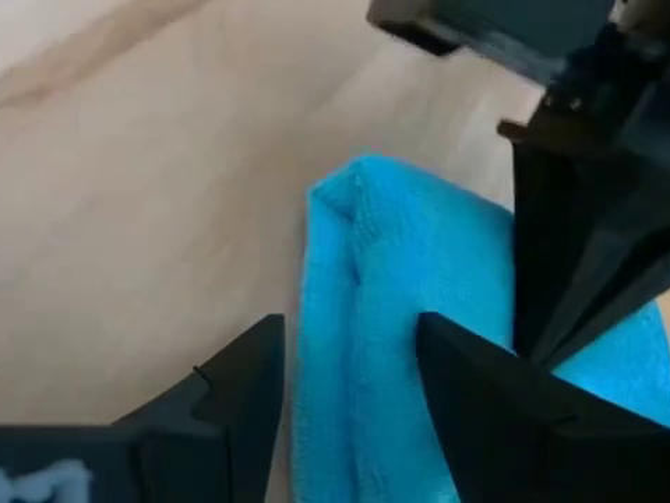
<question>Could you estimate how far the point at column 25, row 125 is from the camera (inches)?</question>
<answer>3.7</answer>
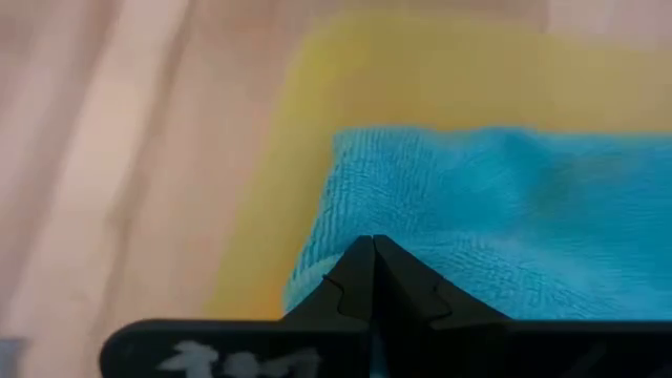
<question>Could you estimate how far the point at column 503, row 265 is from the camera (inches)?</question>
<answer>4.6</answer>
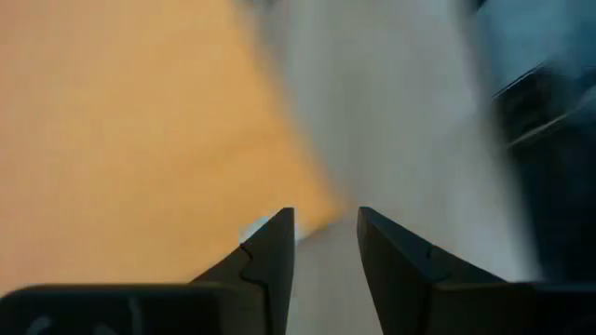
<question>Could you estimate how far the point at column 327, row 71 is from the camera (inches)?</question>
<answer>8.3</answer>
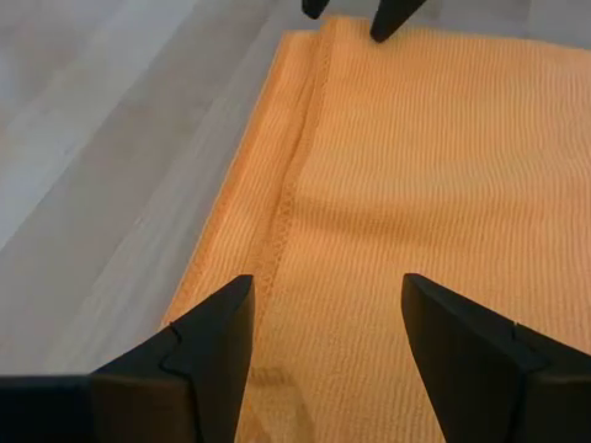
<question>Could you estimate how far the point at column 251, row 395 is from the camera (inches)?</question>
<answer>5.1</answer>
